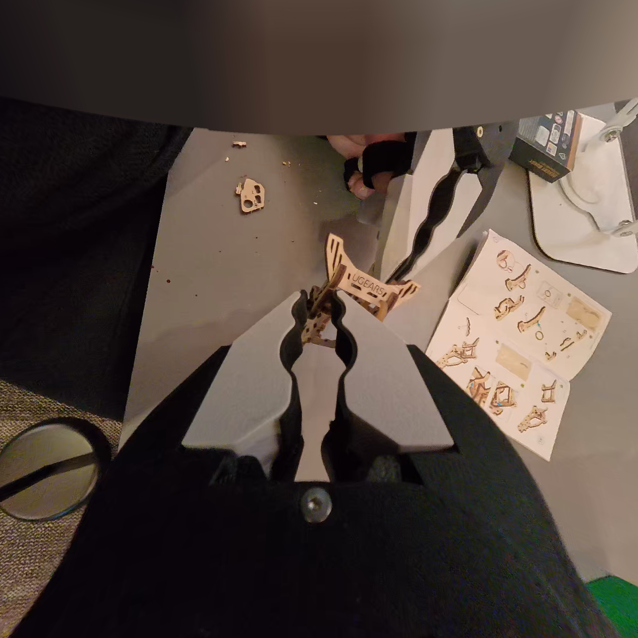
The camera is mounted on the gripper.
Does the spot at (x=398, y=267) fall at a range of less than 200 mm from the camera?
Yes
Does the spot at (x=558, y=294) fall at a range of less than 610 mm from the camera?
Yes
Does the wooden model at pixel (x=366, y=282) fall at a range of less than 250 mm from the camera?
Yes
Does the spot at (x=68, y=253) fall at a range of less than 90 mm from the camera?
No
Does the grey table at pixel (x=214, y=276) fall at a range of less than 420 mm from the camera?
Yes
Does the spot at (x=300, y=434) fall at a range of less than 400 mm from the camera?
Yes
